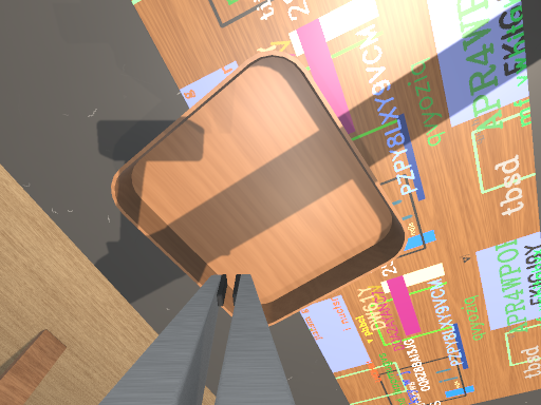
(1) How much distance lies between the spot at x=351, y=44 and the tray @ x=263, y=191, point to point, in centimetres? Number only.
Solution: 12.4
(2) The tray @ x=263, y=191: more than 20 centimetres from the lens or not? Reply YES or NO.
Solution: YES
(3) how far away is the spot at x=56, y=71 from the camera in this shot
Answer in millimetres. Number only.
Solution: 211
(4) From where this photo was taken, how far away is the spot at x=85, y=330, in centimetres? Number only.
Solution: 132.2
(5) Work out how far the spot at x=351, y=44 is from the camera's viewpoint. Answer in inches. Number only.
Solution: 7.8
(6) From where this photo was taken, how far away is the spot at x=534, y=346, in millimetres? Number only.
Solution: 315
